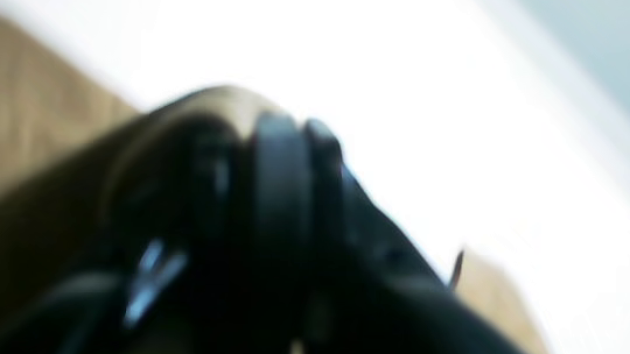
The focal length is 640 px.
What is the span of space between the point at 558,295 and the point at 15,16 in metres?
0.413

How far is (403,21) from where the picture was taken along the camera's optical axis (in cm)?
56.5

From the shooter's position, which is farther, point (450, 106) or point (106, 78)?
point (450, 106)

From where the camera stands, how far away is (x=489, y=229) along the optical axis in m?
0.479

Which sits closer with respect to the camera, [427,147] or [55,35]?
[55,35]

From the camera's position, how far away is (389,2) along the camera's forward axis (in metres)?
0.569

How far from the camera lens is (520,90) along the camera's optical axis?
0.621m

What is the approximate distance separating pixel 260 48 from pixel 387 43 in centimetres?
13.6

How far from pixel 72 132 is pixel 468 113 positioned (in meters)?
0.347

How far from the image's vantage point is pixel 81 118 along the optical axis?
1.018 ft

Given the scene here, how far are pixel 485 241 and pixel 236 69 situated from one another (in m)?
0.217

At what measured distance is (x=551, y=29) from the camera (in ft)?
2.411

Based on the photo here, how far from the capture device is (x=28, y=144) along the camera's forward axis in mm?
284

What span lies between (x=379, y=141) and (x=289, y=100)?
0.247 ft

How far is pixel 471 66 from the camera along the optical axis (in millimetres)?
594

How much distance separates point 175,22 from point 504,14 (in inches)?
16.02

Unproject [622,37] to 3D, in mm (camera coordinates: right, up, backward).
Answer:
(322, 147, -708)

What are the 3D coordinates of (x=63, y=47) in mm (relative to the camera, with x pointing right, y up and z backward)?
(-141, 73, -345)

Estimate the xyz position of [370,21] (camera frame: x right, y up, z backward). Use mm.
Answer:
(44, 129, -536)

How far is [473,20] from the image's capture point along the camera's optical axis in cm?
64.2

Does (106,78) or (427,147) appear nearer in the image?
(106,78)
